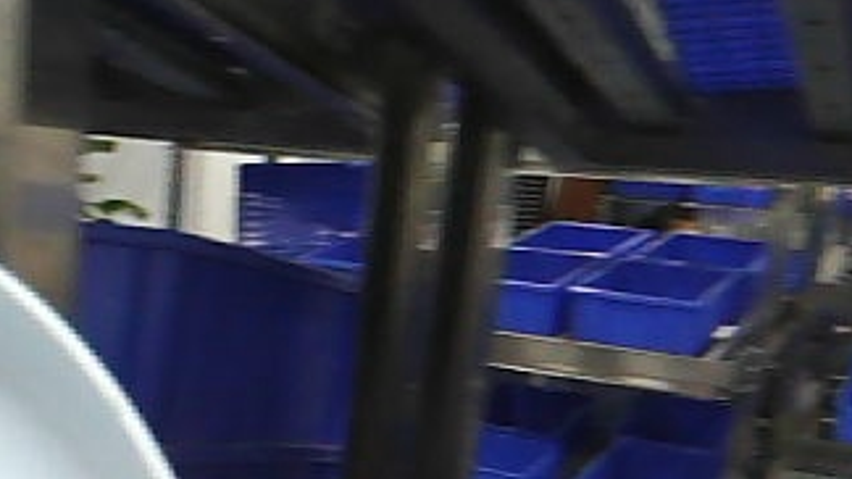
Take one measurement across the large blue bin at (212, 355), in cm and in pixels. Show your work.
Actual span ≈ 14.8 cm
Edge pixels: (204, 443), (224, 247)
Apparent span = √((224 - 204)² + (443 - 247)²) = 197 px
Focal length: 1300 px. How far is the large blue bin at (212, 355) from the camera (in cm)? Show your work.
Depth = focal length · actual span / apparent span = 1300 · 14.8 / 197 = 97.7 cm
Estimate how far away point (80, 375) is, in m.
0.177
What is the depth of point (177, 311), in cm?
90.3
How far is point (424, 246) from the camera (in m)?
1.025
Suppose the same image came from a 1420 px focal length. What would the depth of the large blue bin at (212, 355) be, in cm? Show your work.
Depth = focal length · actual span / apparent span = 1420 · 14.8 / 197 = 106.7 cm
